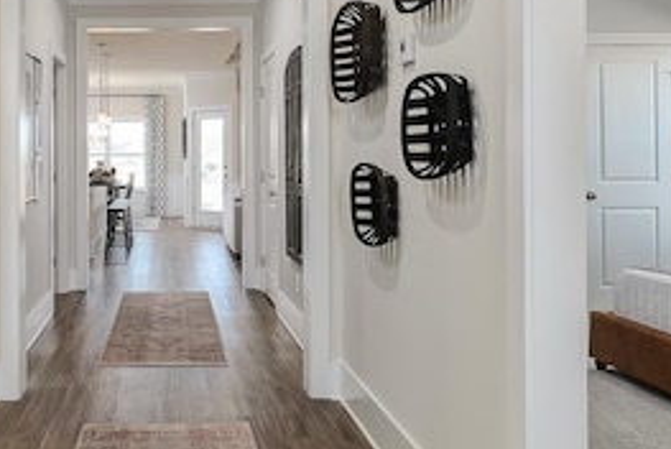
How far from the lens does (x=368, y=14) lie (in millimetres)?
2933

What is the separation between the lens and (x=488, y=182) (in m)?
2.10

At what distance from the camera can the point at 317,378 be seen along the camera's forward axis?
371 centimetres

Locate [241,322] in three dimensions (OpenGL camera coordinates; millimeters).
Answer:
(-716, -710, -5388)

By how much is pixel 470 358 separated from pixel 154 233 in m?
10.0

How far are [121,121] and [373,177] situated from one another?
38.3ft

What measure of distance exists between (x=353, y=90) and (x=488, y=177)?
1106 mm

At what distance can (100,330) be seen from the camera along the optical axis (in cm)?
494

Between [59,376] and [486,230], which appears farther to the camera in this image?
[59,376]

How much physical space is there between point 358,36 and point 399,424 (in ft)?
4.84

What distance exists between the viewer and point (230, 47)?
953cm

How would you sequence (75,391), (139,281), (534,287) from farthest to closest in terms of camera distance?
(139,281), (75,391), (534,287)

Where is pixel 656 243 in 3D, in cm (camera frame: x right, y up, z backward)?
(231, -12, -625)

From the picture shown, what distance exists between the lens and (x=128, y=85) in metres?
13.1

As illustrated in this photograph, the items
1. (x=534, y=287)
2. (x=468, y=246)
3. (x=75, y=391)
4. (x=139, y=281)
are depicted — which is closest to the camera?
(x=534, y=287)

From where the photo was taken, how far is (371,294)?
3214mm

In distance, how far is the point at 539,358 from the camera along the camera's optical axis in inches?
73.9

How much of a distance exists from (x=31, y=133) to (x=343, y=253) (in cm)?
229

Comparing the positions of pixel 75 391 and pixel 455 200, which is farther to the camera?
pixel 75 391

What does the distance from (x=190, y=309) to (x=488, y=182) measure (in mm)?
4025

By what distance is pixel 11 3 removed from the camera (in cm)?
320

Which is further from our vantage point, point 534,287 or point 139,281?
point 139,281

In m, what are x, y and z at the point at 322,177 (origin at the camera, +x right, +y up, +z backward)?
(-0.09, 0.23, -3.63)
